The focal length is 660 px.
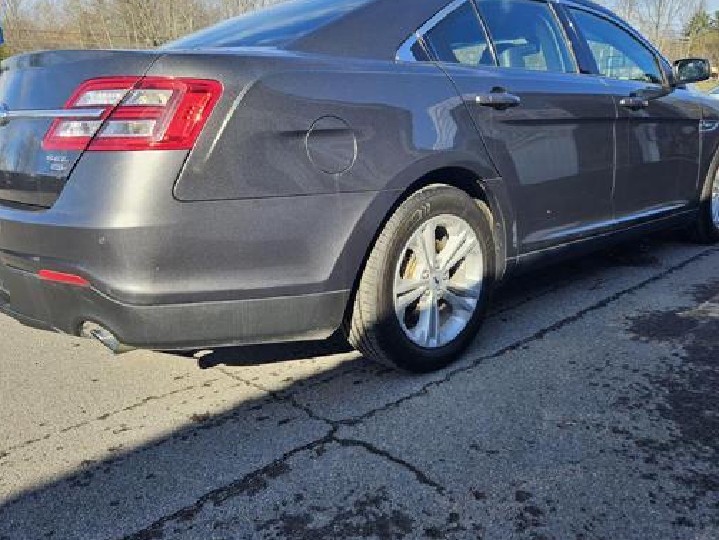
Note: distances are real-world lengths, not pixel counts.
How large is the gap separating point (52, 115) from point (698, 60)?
13.7 feet

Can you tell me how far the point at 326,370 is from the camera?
9.40 feet

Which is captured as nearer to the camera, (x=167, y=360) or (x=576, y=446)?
(x=576, y=446)

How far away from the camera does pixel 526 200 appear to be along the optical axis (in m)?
3.04

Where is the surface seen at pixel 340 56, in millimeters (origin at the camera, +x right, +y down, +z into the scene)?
(-67, -781, 2402)

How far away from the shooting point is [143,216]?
6.62ft

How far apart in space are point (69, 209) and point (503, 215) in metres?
1.77

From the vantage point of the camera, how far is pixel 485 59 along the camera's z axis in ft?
9.75

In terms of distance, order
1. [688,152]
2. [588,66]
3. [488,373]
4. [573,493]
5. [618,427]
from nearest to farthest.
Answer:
[573,493]
[618,427]
[488,373]
[588,66]
[688,152]

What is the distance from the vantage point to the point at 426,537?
179 cm

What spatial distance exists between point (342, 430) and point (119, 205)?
1.07 meters

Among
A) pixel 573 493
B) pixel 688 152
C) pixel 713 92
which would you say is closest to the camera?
pixel 573 493

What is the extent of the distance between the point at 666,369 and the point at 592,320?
640 millimetres

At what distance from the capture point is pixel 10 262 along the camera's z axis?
2356 millimetres

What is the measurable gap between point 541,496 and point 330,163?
4.10 ft

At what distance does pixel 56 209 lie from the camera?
216 centimetres

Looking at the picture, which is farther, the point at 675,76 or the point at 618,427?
the point at 675,76

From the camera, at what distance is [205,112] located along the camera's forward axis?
6.67 feet

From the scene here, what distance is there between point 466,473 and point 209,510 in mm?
782

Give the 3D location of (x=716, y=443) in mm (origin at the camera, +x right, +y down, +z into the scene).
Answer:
(1184, 575, 2173)

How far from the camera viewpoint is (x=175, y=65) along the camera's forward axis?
6.71 feet

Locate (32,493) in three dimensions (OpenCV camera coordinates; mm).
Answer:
(-1022, 698, 2109)

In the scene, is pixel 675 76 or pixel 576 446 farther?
pixel 675 76
